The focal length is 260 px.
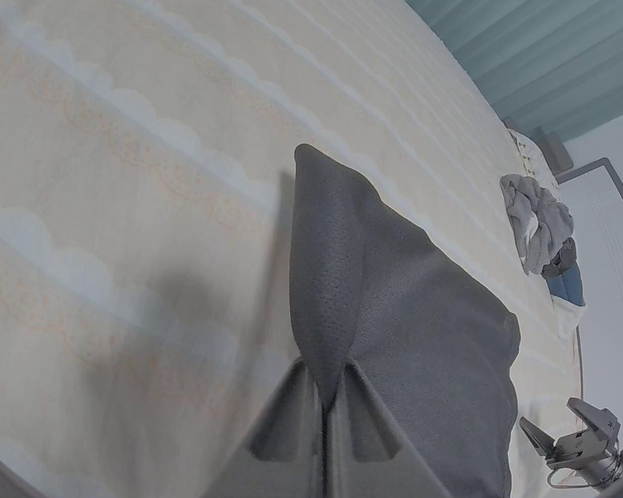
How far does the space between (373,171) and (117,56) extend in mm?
189

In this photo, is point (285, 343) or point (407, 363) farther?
point (407, 363)

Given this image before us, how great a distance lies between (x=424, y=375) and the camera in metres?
0.155

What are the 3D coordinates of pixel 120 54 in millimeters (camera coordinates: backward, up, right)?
(-101, 103, -107)

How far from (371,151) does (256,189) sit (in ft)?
0.386

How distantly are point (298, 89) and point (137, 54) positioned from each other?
0.112 m

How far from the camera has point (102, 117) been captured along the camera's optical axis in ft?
0.307

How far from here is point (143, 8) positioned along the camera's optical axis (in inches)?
4.40

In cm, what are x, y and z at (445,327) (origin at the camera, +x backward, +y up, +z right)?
(-18.0, -6.0, 9.9)

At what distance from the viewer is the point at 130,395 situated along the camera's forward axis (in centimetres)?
7.9

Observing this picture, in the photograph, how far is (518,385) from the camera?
0.954 feet

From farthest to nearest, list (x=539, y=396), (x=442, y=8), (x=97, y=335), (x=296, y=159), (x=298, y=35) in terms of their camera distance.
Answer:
(x=442, y=8)
(x=539, y=396)
(x=298, y=35)
(x=296, y=159)
(x=97, y=335)

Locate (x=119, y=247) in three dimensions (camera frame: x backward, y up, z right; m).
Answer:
(-0.091, -0.001, -0.076)

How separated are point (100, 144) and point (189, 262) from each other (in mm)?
67

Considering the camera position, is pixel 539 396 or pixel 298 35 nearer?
pixel 298 35

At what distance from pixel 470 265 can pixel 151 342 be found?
298mm

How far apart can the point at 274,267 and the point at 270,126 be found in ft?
0.288

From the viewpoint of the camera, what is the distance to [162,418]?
8.3cm

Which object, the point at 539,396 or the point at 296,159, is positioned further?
the point at 539,396

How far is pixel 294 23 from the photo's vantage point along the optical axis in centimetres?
20.0

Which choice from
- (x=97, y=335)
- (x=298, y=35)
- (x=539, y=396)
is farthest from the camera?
(x=539, y=396)

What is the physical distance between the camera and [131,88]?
104 millimetres

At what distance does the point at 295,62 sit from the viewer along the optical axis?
18.2cm
